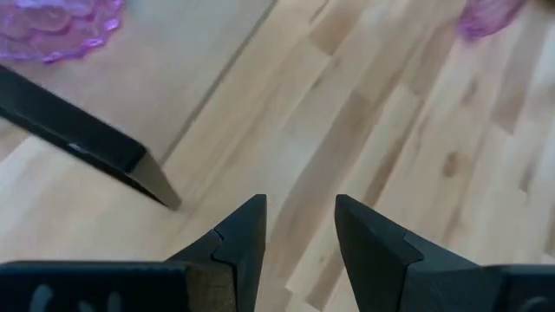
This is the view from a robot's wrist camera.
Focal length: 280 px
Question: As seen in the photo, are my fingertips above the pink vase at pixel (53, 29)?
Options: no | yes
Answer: no

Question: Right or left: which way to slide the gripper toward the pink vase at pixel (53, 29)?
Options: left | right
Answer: left

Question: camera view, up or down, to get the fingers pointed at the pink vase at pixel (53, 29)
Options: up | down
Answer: up

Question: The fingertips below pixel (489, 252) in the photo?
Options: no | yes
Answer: no

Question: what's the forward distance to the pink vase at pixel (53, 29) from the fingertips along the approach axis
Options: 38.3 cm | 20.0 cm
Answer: 20.0 cm

